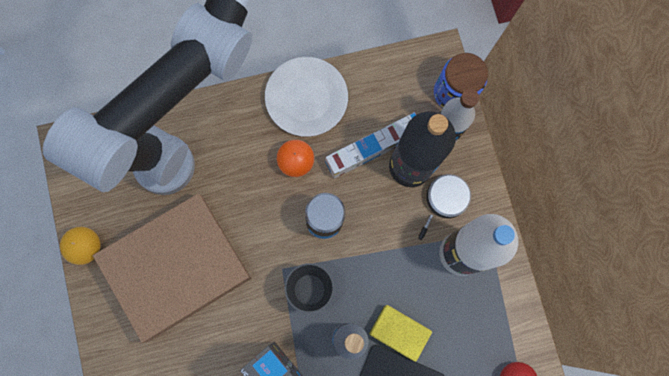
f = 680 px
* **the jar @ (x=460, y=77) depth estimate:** 1.30 meters
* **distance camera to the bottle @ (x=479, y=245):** 1.10 meters
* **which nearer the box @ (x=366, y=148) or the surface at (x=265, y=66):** the box @ (x=366, y=148)
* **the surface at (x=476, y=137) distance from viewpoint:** 1.40 meters
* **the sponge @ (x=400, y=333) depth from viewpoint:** 1.28 meters
